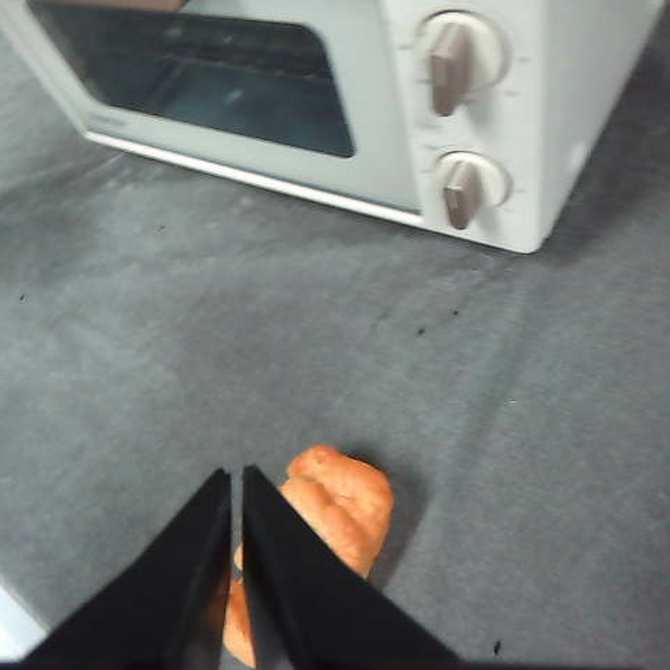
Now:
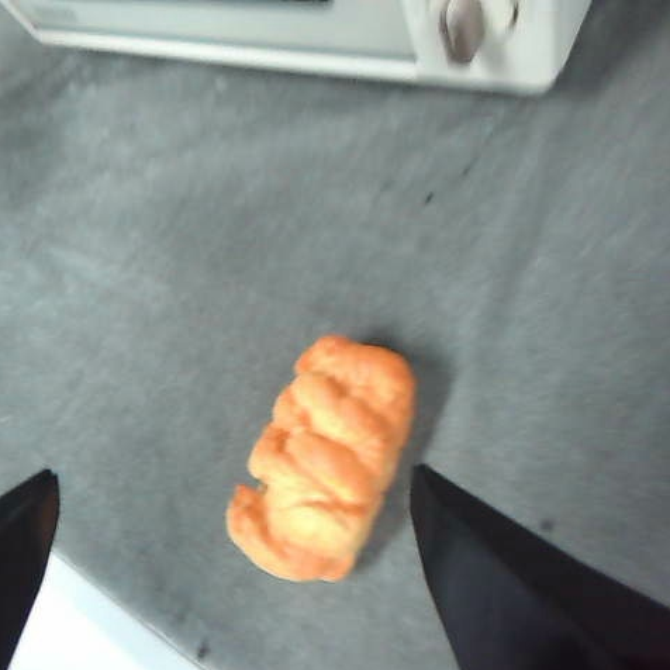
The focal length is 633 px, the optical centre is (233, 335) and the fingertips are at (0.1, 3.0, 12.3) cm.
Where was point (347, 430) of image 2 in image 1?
[329, 536]
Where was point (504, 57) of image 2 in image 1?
[496, 224]
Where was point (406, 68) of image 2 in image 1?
[411, 218]
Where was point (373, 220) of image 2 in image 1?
[369, 344]
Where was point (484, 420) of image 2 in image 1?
[451, 542]
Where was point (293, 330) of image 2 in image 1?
[288, 433]
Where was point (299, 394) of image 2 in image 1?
[289, 495]
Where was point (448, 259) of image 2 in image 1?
[433, 389]
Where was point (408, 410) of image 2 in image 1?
[385, 524]
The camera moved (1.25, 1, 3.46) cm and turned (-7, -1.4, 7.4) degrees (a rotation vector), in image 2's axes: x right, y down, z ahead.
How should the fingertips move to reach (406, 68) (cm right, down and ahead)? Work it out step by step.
In image 1: (411, 218)
Lens distortion: small
With the camera's turn undone = (411, 218) rotated by (7, 1.4, -7.4) degrees = (412, 111)
Disparity in y = 111 - 68 = 43 px
Pixels from centre = 111 - 335 = -224 px
Depth = (focal length * move down - pixels from centre * move ahead) / disparity = (633 * 1 - (-224) * 3.46) / 43 = (633 - (-775.04)) / 43 = 1408.04 / 43 = 32.7 cm
Right of the camera = (x - centre x) * depth / focal length = (406 - 233) * 32.7 / 633 = 8.9 cm
Down from the camera = (y - centre y) * depth / focal length = (68 - 335) * 32.7 / 633 = -13.8 cm
Offset = (right, down, depth) - fingertips = (8.9, -13.8, 32.7) - (0.1, 3.0, 12.3) = (8.8, -16.8, 20.4) cm
Is that point where the fingertips would close? no
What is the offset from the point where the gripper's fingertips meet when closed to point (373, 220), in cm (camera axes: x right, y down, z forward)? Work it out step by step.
In image 1: (369, 344)
Lens distortion: small
With the camera's turn undone = (369, 344) rotated by (7, 1.4, -7.4) degrees = (381, 248)
Disparity in y = 248 - 220 = 28 px
Pixels from centre = 248 - 335 = -87 px
Depth = (focal length * move down - pixels from centre * move ahead) / disparity = (633 * 1 - (-87) * 3.46) / 28 = (633 - (-301.02)) / 28 = 934.02 / 28 = 33.4 cm
Right of the camera = (x - centre x) * depth / focal length = (373 - 233) * 33.4 / 633 = 7.4 cm
Down from the camera = (y - centre y) * depth / focal length = (220 - 335) * 33.4 / 633 = -6.1 cm
Offset = (right, down, depth) - fingertips = (7.4, -6.1, 33.4) - (0.1, 3.0, 12.3) = (7.3, -9.1, 21.1) cm
Is that point where the fingertips would close? no
